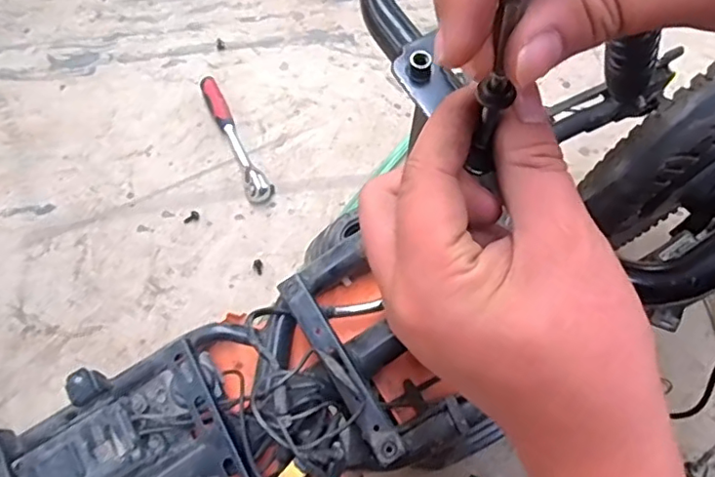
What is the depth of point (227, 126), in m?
0.92
